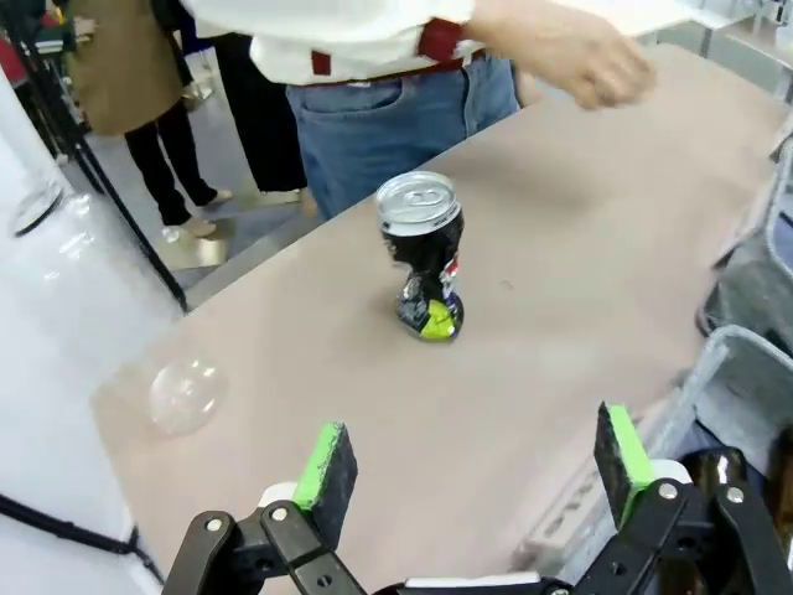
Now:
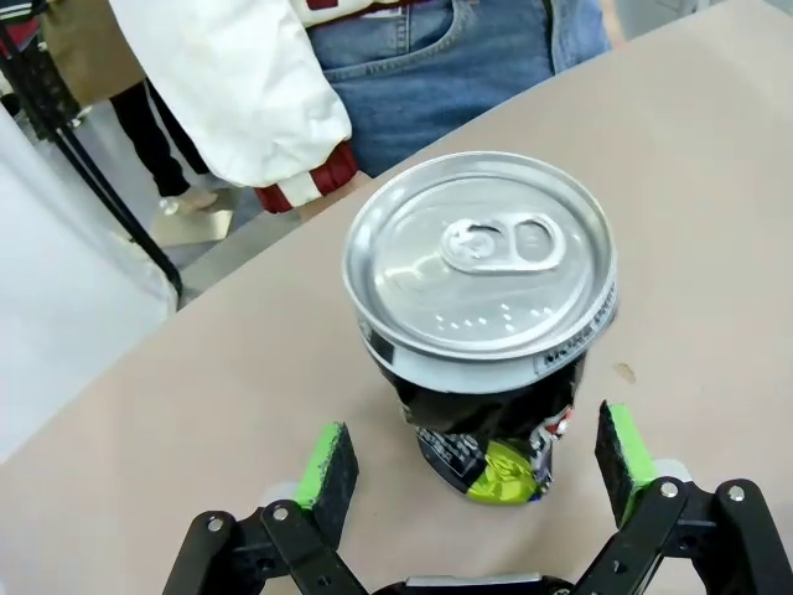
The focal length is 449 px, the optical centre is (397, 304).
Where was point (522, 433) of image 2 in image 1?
[434, 269]
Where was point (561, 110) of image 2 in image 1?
[484, 151]
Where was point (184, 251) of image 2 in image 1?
[185, 274]
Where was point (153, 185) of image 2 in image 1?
[157, 214]
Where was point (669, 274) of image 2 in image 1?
[539, 239]
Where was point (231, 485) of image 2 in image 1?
[294, 348]
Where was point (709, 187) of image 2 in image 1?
[576, 191]
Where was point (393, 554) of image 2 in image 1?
[385, 371]
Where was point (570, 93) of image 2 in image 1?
[492, 139]
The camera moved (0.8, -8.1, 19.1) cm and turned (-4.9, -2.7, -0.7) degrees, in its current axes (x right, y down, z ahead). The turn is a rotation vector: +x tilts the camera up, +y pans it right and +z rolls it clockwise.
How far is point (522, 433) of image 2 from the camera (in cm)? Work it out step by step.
In image 1: (434, 269)
Lens distortion: small
With the camera's turn undone = (434, 269) rotated by (4.9, 2.7, 0.7) degrees = (457, 230)
Parallax in y = 230 - 433 = -203 px
Pixels from centre = 230 - 304 = -74 px
Depth = (focal length · move down - pixels from centre · move ahead) / parallax = (449 · (-8.1) - (-74) · 19.1) / (-203) = (-3636.9 - (-1413.4)) / (-203) = -2223.5 / (-203) = 11.0 cm
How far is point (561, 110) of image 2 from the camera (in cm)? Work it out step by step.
In image 1: (484, 151)
Lens distortion: too large to triangulate
Depth by eye ≈ 30.0 cm
